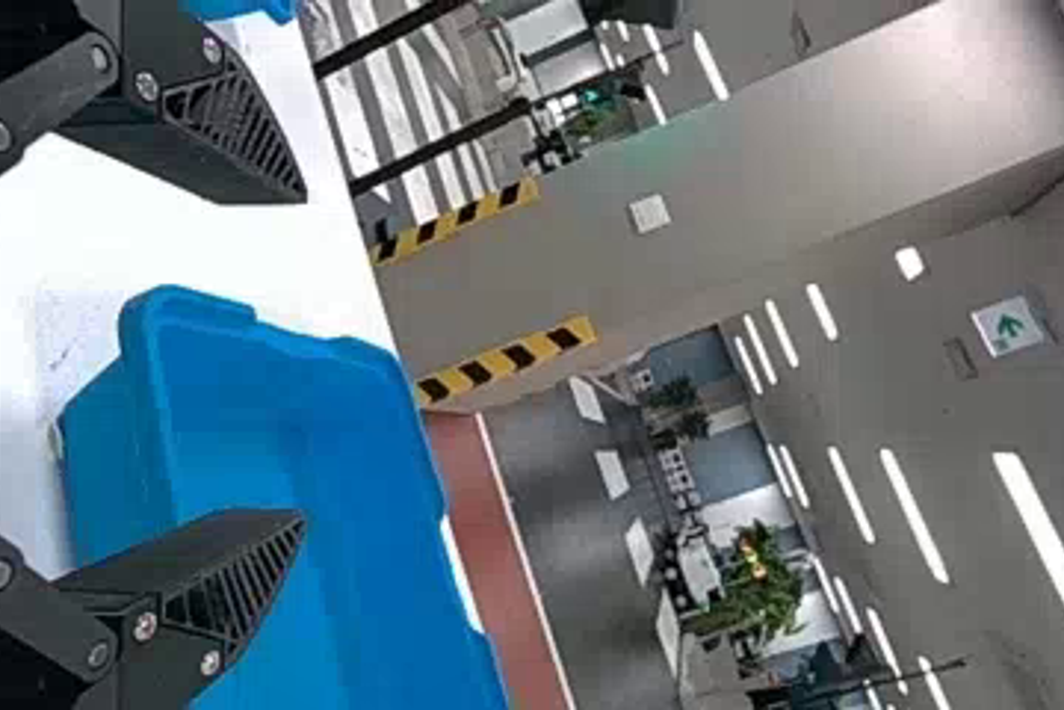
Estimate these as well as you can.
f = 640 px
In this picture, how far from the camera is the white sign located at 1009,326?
293.2 centimeters or so.
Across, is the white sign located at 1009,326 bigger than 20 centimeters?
Yes.
